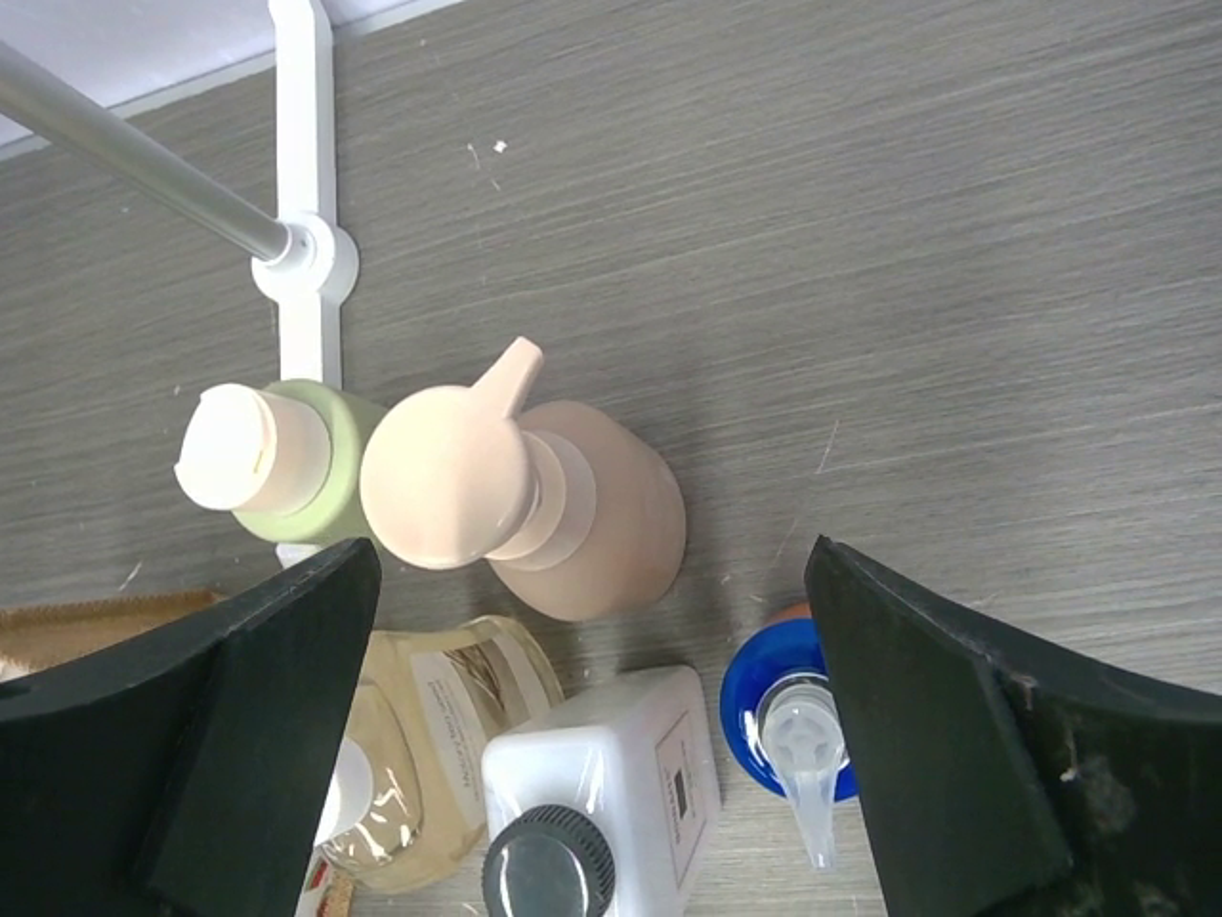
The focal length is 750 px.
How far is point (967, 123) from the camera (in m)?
0.365
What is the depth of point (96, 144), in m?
0.311
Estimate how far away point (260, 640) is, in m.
0.101
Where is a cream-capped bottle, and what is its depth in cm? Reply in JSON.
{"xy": [455, 491], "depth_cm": 19.0}
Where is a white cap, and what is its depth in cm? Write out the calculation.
Position in the image: (256, 447)
Opposite edges: (183, 435), (325, 474)
Size in the image = sqrt((325 - 183)**2 + (474 - 435)**2) = 147 px
Real size ~ 5.3 cm
Distance from the camera = focal length * real size / size in the image = 750 * 5.3 / 147 = 27.0 cm
